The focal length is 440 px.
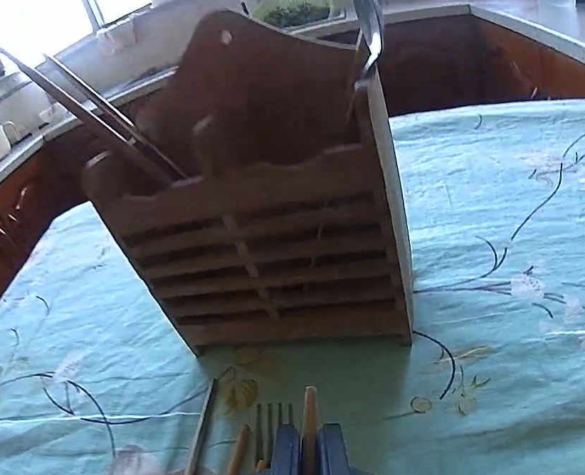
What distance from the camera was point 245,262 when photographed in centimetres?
21.7

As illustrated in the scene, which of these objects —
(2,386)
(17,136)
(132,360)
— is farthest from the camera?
(17,136)

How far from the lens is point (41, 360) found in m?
0.323

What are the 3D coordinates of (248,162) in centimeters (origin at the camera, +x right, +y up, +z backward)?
(-2.0, 3.5, -20.2)

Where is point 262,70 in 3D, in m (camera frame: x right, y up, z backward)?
(-0.015, 0.088, -0.218)

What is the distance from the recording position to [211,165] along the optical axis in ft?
0.623

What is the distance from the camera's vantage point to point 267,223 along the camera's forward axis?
0.659 ft

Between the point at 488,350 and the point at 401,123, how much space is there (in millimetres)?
320

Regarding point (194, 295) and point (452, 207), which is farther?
point (452, 207)

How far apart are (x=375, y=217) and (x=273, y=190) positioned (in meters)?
0.045

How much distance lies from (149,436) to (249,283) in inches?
4.27

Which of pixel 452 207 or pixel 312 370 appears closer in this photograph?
pixel 312 370

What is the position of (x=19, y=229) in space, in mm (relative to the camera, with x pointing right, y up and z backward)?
(-859, 65, -1199)

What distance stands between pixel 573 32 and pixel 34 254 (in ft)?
2.901

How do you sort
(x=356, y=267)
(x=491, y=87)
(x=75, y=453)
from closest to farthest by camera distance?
1. (x=356, y=267)
2. (x=75, y=453)
3. (x=491, y=87)

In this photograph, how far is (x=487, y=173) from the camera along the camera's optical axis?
0.347 meters

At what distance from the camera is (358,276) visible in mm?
208

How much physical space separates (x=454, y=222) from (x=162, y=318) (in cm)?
22.7

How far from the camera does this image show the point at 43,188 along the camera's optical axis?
4.365 feet

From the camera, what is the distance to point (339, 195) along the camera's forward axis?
7.31 inches

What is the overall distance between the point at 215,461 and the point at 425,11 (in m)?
1.203

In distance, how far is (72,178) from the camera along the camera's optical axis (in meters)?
1.440

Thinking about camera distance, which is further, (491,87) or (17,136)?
(17,136)
